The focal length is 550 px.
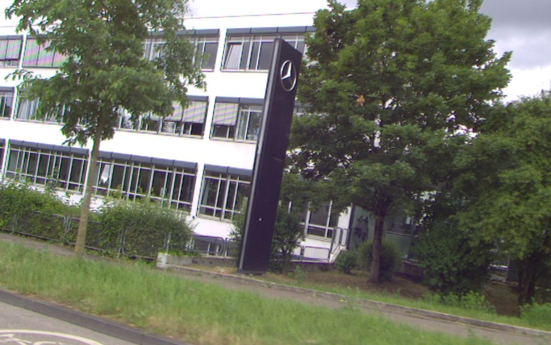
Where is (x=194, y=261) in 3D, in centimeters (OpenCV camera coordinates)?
(-233, 249, 1575)

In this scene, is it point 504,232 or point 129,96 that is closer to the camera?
point 129,96

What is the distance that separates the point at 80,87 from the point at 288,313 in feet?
18.1

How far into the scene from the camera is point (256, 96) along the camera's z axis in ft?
96.7

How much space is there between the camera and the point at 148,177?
3541cm

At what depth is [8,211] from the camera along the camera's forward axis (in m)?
19.0

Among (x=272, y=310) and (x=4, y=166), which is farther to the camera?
(x=4, y=166)

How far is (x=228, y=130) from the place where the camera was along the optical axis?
30.1 metres

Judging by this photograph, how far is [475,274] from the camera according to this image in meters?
15.3

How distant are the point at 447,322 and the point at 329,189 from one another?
18.2 ft

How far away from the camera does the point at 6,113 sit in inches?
1930

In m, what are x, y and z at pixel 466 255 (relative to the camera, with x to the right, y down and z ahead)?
(5.37, 2.26, 15.11)

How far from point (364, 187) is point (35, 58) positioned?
106ft

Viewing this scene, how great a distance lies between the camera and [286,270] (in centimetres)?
1787

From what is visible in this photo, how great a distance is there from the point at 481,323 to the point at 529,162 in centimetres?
517

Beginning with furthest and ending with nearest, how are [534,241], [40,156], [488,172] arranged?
[40,156] > [488,172] > [534,241]

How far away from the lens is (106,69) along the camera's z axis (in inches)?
360

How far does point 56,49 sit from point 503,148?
10.3 meters

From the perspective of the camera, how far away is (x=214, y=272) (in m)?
14.4

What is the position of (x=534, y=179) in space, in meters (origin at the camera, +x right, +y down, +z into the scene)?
(6.35, 0.19, 13.30)

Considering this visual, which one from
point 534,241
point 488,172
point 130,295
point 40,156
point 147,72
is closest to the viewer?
point 130,295

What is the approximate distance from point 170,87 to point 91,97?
166cm

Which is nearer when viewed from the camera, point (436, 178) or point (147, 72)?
point (147, 72)
